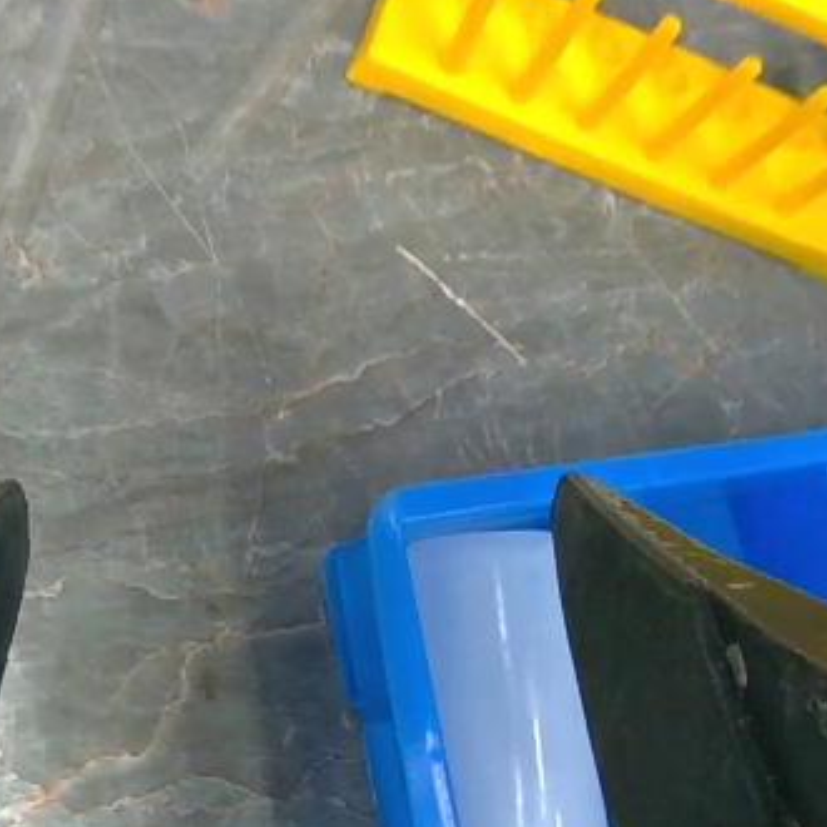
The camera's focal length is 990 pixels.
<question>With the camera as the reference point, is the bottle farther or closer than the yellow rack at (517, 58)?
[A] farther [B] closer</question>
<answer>B</answer>
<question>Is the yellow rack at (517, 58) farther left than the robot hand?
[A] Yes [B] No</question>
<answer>B</answer>
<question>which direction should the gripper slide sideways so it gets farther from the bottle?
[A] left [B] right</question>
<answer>A</answer>
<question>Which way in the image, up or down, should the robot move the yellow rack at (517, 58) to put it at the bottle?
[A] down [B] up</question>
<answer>A</answer>
